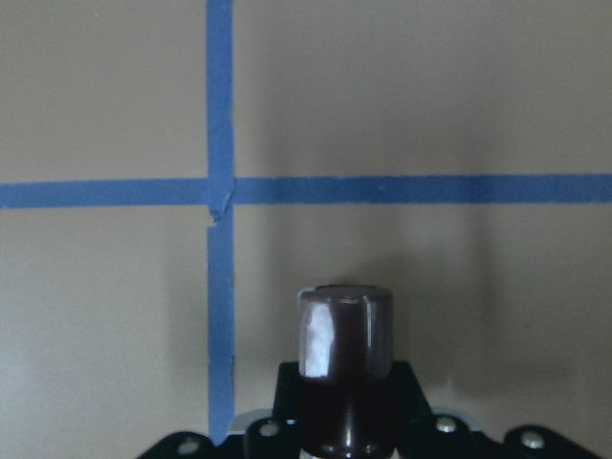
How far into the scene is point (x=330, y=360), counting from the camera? 135 mm
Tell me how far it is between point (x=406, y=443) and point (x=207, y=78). 135 mm
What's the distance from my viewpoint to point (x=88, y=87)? 165 mm
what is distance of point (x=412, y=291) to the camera 152 mm
